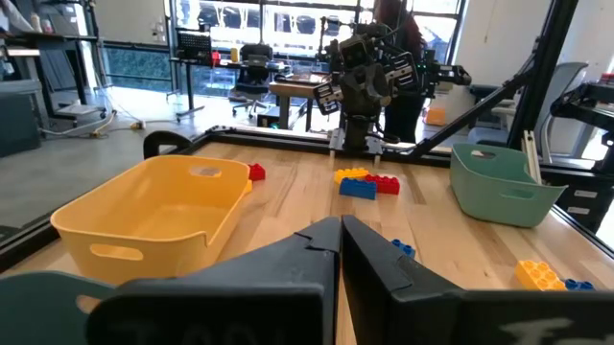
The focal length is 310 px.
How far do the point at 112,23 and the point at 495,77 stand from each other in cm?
538.3

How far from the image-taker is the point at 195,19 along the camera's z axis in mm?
4198

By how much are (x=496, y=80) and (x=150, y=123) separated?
14.896 ft

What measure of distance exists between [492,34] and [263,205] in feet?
15.56

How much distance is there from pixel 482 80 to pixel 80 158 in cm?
482.6

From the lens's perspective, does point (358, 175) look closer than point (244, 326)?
No

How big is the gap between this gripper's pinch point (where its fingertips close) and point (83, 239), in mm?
260

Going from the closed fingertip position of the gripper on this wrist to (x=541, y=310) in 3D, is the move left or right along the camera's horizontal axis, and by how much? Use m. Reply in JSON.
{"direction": "right", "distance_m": 0.016}

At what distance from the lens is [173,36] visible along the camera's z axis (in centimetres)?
425.2

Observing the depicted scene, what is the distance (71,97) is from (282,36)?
8.917 ft

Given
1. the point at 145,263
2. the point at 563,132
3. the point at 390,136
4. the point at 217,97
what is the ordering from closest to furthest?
1. the point at 145,263
2. the point at 390,136
3. the point at 563,132
4. the point at 217,97

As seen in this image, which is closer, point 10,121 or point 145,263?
point 145,263

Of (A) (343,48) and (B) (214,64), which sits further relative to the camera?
(B) (214,64)

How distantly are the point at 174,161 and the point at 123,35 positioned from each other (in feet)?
16.60

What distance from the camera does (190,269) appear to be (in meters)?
0.29

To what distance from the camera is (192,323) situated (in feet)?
0.12

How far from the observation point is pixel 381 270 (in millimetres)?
66

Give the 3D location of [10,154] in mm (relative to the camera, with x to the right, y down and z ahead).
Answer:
(-2552, -176, 2615)

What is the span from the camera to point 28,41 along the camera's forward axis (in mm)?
2944

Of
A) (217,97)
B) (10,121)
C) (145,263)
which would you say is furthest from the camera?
(217,97)

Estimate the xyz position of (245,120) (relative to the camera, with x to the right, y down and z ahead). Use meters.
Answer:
(-0.804, -0.682, 3.837)

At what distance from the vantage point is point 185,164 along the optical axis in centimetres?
44.7

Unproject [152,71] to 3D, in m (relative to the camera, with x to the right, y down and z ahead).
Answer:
(-2.328, -1.533, 4.539)

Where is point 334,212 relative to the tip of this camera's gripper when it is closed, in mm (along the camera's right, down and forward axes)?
(28, 40, 386)

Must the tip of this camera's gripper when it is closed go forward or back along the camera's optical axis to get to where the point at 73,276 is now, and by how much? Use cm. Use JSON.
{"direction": "forward", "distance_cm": 10.5}

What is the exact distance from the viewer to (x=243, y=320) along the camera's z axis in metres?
0.04

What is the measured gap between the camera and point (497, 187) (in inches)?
18.37
